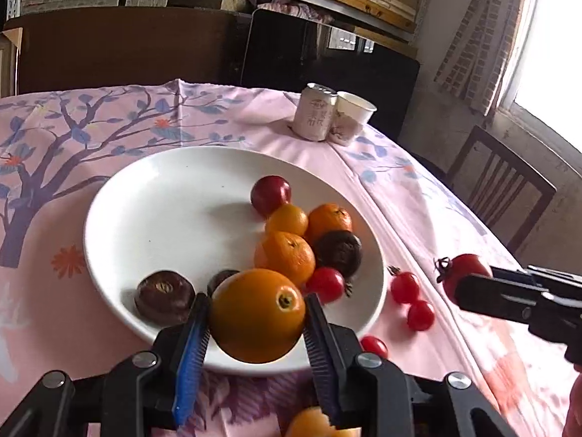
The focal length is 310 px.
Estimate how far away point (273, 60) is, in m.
1.069
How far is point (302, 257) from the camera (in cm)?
22.7
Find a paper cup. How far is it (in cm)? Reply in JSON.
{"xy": [352, 111], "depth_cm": 48.1}
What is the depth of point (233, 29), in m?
1.008
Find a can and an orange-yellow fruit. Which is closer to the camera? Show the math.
Can: at (310, 124), depth ≈ 49.1 cm
Orange-yellow fruit: at (255, 309), depth ≈ 10.2 cm
Depths: 10.2 < 49.1
Closer: orange-yellow fruit
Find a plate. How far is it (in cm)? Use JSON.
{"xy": [178, 210], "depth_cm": 28.9}
